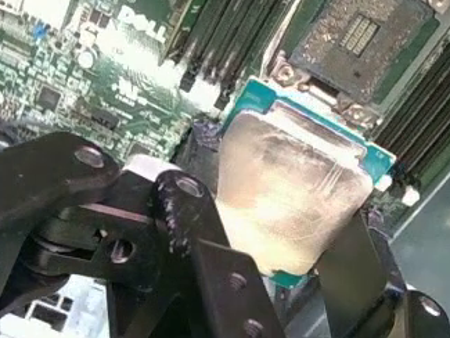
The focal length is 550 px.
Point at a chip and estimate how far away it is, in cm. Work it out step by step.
Location: (371, 18)
Endpoints: (322, 10), (396, 56)
Size in pixels = sqrt((396 - 322)^2 + (56 - 10)^2) = 87 px
Actual size ≈ 4.6 cm
Distance = focal length * actual size / size in pixels = 550 * 4.6 / 87 = 29.1 cm
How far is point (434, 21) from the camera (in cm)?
27.8
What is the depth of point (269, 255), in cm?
15.6
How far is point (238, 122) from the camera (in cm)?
13.6
